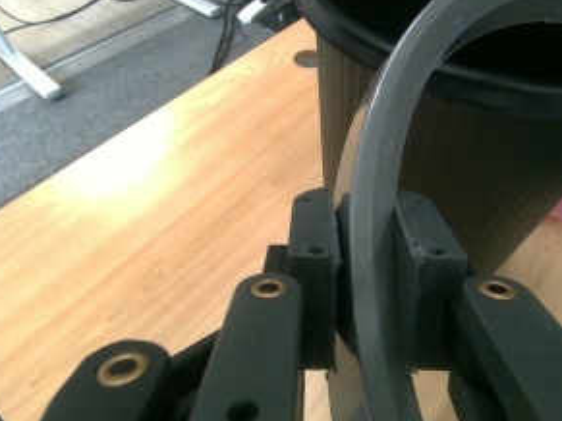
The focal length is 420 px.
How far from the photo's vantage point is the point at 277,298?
2.76 inches

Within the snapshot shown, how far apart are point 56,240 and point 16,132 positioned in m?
1.23

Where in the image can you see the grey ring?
(375, 265)

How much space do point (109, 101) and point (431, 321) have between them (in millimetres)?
1661

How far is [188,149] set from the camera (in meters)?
0.54

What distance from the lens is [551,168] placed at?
0.22 m

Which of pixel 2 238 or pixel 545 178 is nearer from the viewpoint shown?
pixel 545 178

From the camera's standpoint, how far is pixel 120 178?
51.4cm

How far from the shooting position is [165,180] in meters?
0.51

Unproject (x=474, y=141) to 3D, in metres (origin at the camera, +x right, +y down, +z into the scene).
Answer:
(0.098, -0.035, 0.203)

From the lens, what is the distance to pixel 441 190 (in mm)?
245

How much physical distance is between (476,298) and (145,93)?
64.88 inches

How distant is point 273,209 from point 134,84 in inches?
52.44

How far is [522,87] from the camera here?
0.17 m

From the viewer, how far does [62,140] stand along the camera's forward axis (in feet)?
4.73

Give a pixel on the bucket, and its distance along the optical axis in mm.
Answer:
[491, 120], 189 mm

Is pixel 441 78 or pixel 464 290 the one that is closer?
pixel 464 290

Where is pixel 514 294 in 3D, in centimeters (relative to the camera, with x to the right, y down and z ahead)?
(3.9, 1.4, 6.7)
